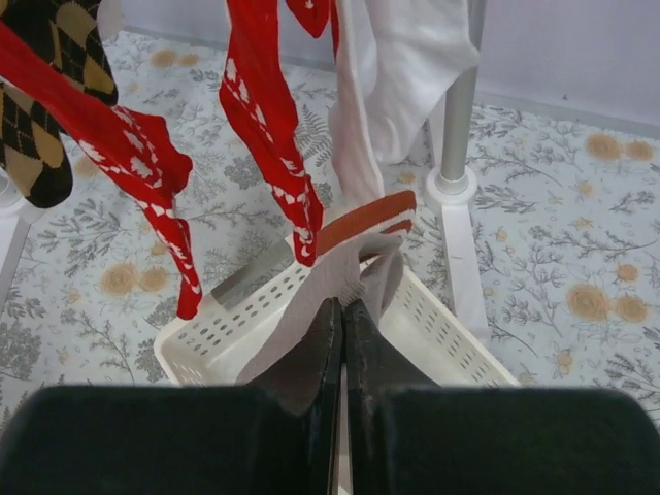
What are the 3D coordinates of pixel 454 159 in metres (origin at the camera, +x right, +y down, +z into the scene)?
(0.124, -0.087, 0.439)

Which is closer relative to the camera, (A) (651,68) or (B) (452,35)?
(B) (452,35)

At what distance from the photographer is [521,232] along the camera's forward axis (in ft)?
1.557

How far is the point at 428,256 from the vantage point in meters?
0.474

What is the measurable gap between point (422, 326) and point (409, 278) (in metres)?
0.070

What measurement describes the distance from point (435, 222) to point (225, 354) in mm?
263

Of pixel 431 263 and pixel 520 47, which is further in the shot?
pixel 520 47

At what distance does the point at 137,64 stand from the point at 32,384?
46.1 cm

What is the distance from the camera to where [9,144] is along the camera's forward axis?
0.374 metres

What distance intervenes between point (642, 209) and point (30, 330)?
0.677 metres

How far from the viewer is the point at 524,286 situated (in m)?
0.446

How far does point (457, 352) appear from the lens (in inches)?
15.17

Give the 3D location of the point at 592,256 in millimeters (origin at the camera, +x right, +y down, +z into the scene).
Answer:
(275, 9, 453)

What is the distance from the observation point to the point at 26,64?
0.203 meters

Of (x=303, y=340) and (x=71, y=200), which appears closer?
(x=303, y=340)

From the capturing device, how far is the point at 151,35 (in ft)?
2.288

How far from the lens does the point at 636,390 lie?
389 mm

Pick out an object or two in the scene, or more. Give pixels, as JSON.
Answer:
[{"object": "rust cuff", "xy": [365, 221]}, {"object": "taupe-grey sock", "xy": [310, 299]}]
